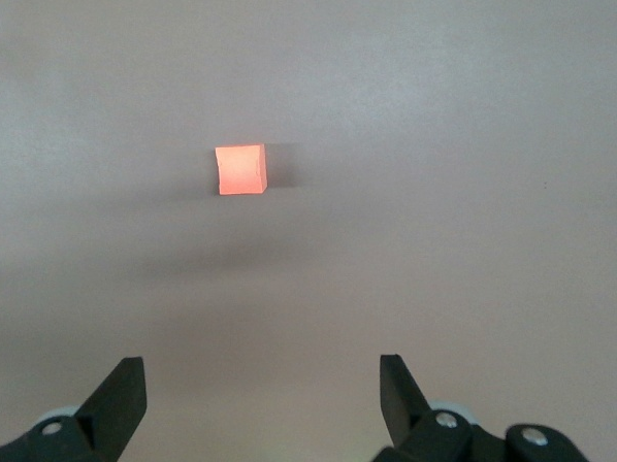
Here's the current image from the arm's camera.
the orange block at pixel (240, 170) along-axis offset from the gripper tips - 383 millimetres
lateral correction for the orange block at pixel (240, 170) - 50 millimetres left
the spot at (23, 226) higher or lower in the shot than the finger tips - higher
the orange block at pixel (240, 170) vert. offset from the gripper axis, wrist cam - 77 millimetres up
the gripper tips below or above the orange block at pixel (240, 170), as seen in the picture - below
